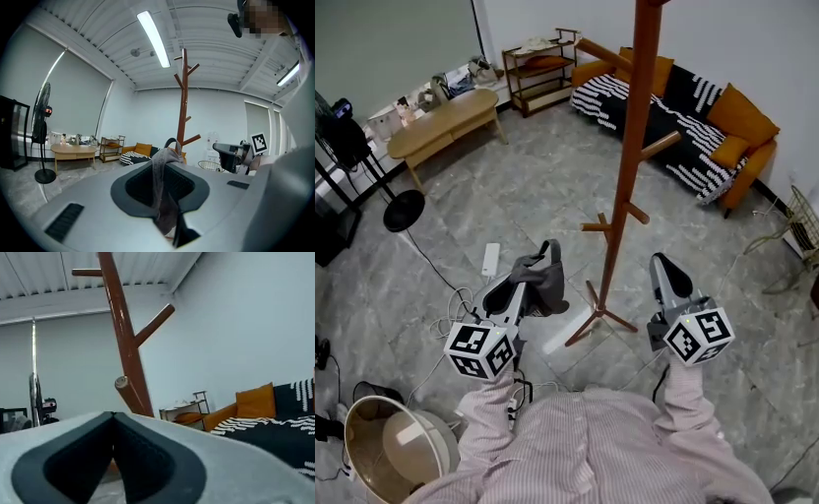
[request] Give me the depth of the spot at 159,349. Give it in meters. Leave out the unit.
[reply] 2.6
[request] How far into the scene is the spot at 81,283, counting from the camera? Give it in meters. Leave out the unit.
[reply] 2.1
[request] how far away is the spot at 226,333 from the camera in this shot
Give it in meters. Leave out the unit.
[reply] 2.2
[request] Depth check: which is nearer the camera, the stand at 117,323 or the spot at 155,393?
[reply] stand at 117,323
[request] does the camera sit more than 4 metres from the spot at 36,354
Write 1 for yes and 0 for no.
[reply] 0
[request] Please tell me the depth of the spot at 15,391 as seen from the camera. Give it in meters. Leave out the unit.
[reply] 1.9
